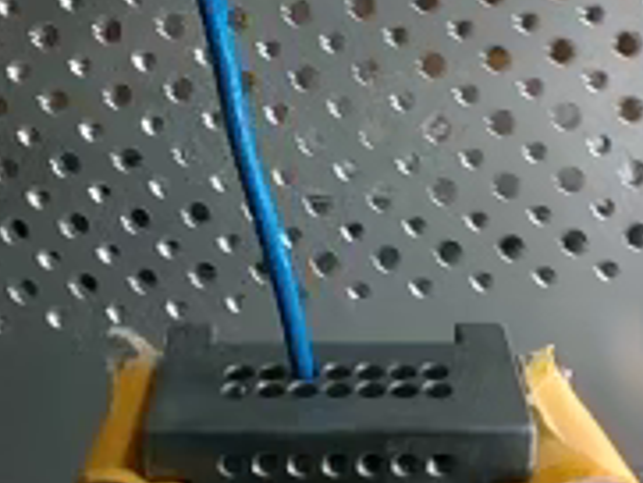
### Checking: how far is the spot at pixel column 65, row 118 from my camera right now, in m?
Roughly 0.341 meters.

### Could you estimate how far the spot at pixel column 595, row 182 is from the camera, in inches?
Roughly 13.3 inches.

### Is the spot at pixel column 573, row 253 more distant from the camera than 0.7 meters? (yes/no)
No.

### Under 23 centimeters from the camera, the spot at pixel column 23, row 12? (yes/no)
No.

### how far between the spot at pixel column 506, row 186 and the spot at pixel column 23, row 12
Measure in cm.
Roughly 16.2 centimeters.

